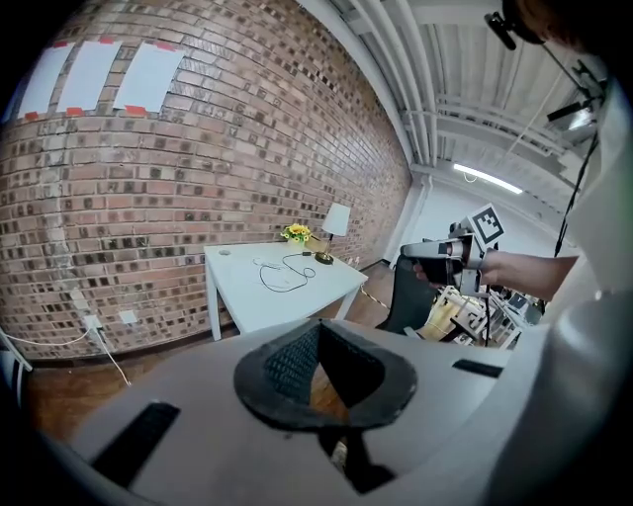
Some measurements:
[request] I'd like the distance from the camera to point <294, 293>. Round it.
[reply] About 0.59 meters.
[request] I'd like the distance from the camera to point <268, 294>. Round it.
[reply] About 0.54 meters.
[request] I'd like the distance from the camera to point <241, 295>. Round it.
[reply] About 0.48 meters.
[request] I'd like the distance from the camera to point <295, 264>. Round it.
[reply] About 0.83 meters.
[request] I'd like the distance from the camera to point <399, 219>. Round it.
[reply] About 3.72 meters.
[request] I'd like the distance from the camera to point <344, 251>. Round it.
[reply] About 1.97 meters.
